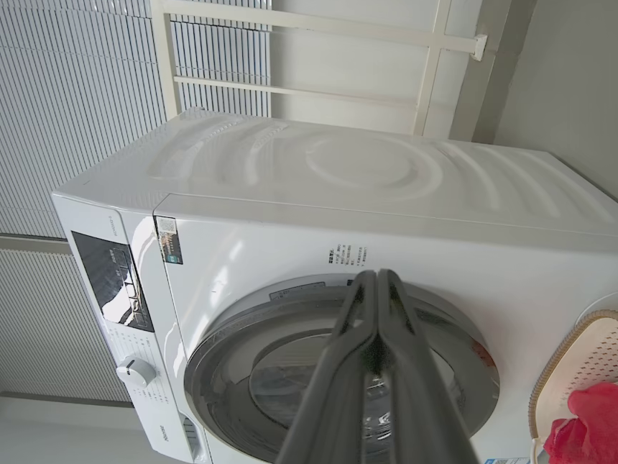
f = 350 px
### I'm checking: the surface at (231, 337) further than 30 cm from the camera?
Yes

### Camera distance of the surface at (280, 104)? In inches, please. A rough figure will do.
54 in

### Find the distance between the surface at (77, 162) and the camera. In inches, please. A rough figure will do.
65 in

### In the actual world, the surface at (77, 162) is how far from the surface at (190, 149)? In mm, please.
1263 mm

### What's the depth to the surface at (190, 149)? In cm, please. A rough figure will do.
65 cm

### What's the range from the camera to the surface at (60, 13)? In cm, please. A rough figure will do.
141 cm

